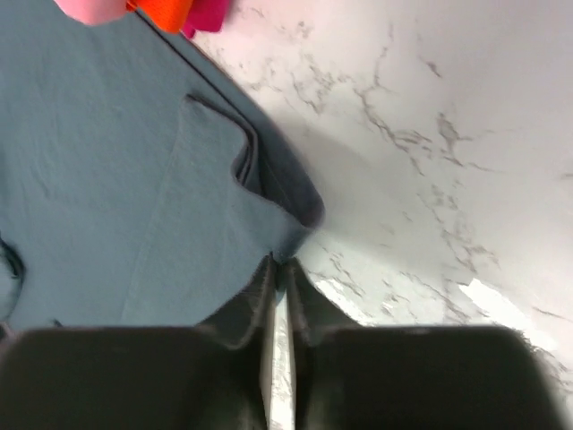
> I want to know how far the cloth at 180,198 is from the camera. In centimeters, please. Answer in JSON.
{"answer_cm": 21.5}
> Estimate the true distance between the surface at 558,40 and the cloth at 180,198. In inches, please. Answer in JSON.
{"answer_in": 7.4}
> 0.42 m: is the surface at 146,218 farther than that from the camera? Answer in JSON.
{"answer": false}
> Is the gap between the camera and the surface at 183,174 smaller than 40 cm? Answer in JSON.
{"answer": true}
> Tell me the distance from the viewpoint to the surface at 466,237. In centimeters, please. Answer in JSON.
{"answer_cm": 13.0}
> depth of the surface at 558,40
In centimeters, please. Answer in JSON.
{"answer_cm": 10.0}
